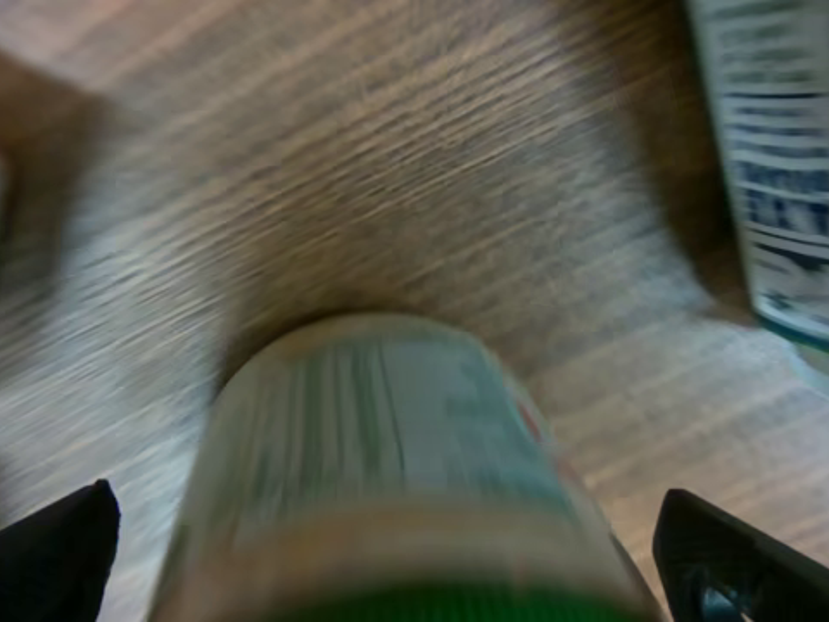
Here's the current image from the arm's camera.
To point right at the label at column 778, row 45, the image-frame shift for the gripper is up.
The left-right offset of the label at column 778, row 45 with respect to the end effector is 5 cm right.
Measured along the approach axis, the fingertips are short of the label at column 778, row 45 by 1 cm.
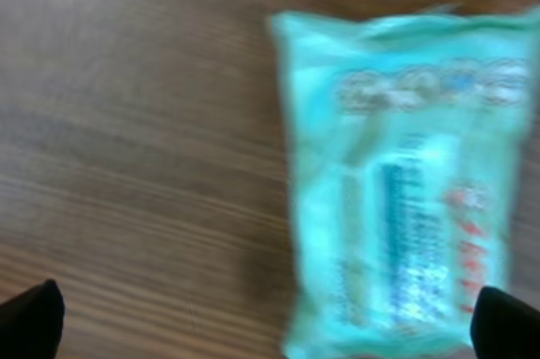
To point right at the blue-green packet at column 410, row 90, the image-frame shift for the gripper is up.
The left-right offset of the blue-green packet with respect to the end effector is 5 cm right.
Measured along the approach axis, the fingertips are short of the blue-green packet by 7 cm.
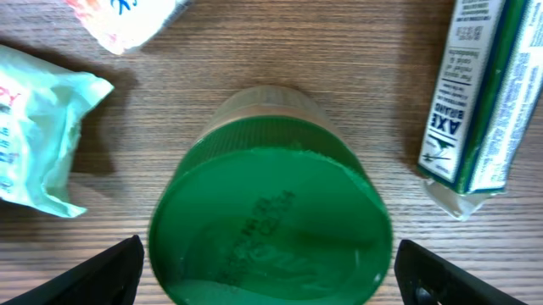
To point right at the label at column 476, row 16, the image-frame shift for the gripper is up.
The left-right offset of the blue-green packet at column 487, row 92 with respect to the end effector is 9 cm right.
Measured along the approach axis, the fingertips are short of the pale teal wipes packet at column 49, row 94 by 4 cm.
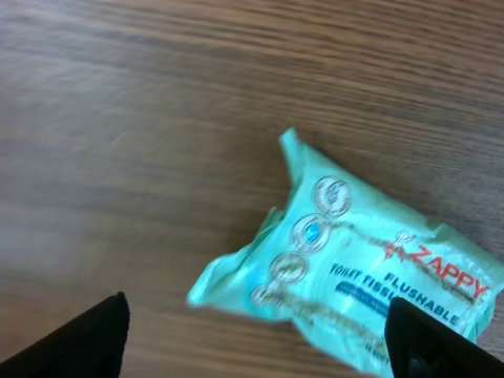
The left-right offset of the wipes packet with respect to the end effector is 3 cm right.
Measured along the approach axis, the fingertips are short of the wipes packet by 4 cm.
